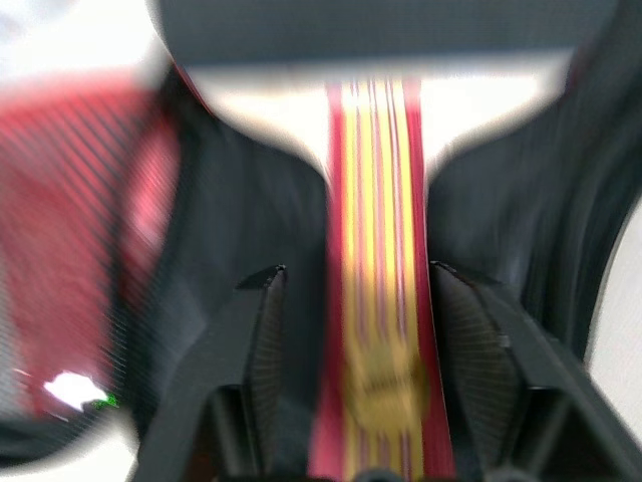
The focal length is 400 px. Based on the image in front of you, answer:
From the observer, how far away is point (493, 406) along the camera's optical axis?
2.78 inches

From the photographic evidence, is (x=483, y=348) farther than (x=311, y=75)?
No

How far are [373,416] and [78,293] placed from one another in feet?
0.332

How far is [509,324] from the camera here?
71 millimetres

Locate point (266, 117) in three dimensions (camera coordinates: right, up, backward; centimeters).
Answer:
(-1.4, 3.5, -11.6)

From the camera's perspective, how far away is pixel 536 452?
6.5cm

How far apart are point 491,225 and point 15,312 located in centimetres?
15.6

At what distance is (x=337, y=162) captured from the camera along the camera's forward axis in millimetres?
109

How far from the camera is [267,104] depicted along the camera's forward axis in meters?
0.116

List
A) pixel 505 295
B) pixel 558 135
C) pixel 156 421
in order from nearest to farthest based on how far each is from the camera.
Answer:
pixel 156 421 < pixel 505 295 < pixel 558 135

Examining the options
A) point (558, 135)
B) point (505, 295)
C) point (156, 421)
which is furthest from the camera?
point (558, 135)

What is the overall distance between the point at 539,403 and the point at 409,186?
59 millimetres

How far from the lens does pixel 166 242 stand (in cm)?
12.8

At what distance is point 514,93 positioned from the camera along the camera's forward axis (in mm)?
112

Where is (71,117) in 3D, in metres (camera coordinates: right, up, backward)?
(-0.084, 0.042, -0.136)

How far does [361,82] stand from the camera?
0.369 feet

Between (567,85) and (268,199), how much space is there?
93 mm

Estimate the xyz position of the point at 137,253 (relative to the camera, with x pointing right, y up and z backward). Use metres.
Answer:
(-0.057, -0.004, -0.128)

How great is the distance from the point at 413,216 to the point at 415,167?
0.014 m

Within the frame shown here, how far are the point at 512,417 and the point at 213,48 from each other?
120mm

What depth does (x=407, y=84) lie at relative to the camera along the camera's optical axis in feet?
0.368

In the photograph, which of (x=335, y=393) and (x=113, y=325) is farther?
(x=113, y=325)

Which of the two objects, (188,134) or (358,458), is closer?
(358,458)
